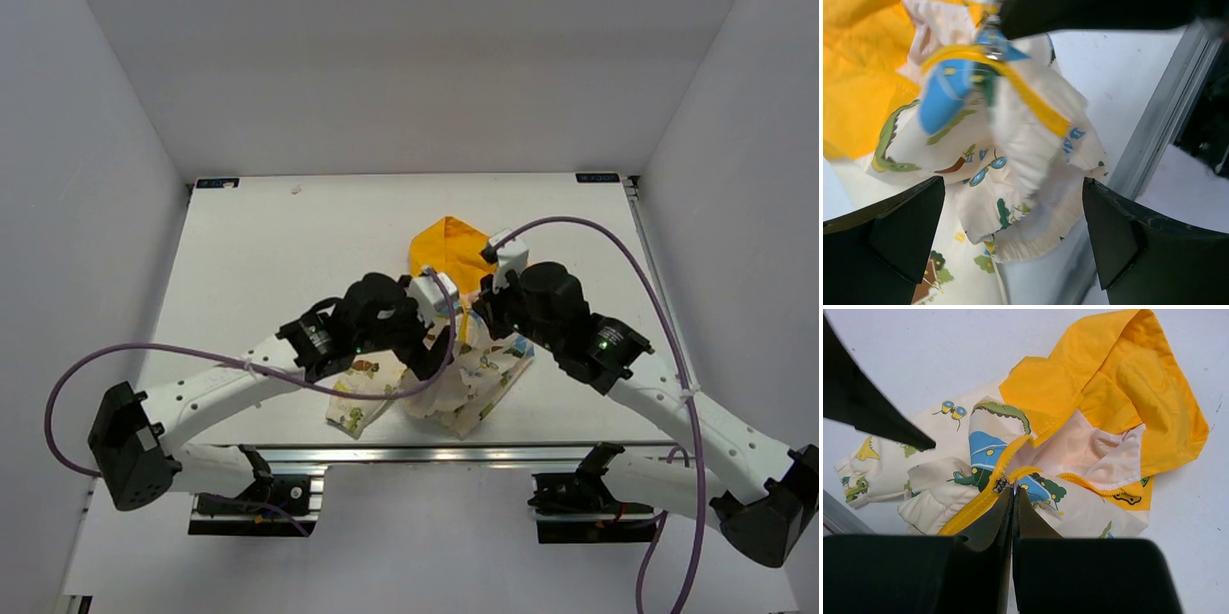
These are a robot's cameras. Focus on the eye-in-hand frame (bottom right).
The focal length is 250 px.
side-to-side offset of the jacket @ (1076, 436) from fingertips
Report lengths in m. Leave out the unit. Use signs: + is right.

0.083

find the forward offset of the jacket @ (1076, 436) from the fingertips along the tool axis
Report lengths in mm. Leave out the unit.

193

